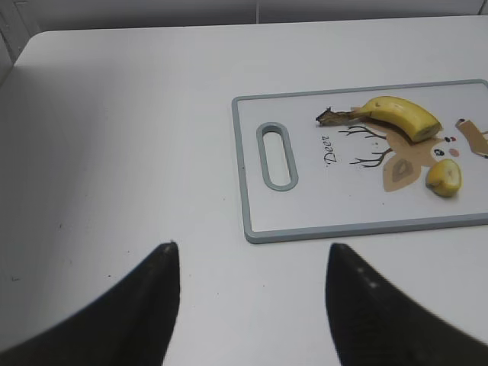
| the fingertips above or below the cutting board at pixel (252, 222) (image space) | Below. |
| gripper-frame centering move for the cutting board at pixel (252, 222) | Right: 0.1 inches, down: 4.5 inches. |
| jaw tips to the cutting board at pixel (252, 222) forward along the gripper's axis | 9.7 inches. |
